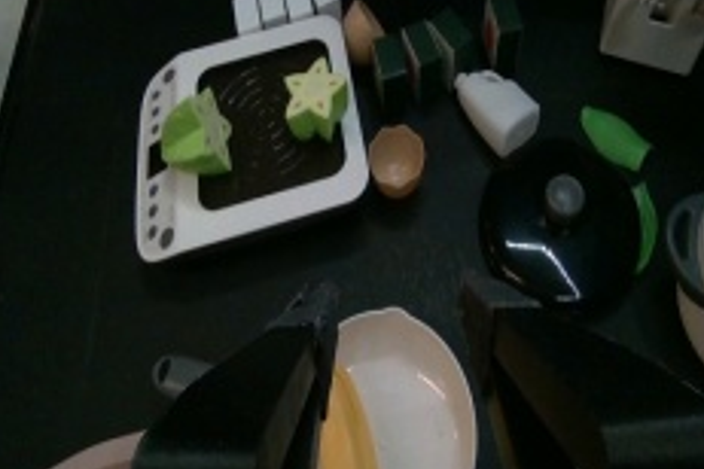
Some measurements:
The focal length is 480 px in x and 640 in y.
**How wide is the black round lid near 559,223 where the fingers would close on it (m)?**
0.107 m or so.

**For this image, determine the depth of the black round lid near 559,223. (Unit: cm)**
Its depth is about 32.1 cm.

